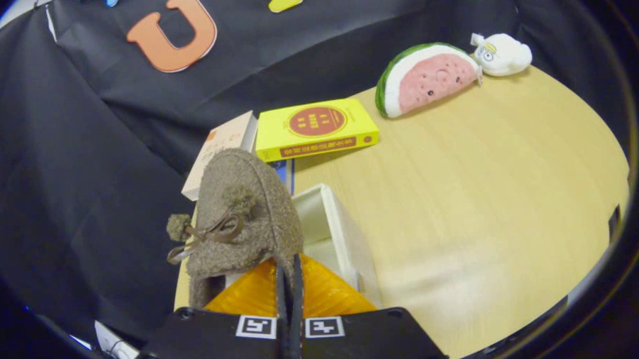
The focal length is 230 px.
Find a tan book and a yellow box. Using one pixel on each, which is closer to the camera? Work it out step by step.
Tan book: at (233, 135), depth ≈ 58.9 cm
Yellow box: at (328, 125), depth ≈ 49.9 cm
Depths: 49.9 < 58.9
Answer: yellow box
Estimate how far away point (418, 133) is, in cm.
45.5
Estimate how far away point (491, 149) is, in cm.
32.1
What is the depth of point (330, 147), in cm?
48.2
